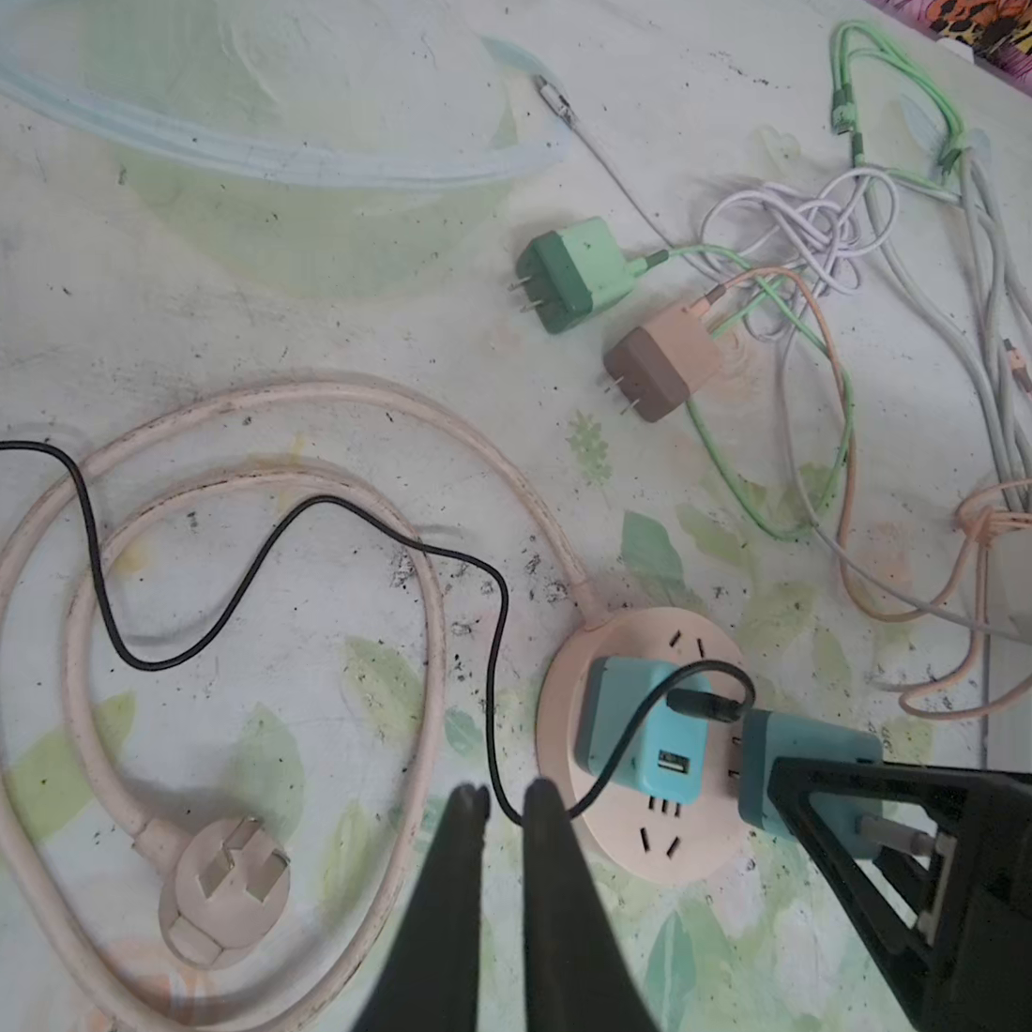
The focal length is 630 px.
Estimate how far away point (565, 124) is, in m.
0.356
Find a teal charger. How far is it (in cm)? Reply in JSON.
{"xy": [663, 762], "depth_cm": 24.9}
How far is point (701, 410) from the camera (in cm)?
34.5
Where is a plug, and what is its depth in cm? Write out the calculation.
Pixel: (663, 359)
Edges: (623, 392), (706, 330)
Apparent span = √((706 − 623)² + (392 − 330)²) = 104 px
True span ≈ 5.1 cm
Depth = focal length × true span / apparent span = 630 × 5.1 / 104 = 30.9 cm
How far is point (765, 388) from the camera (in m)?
0.367
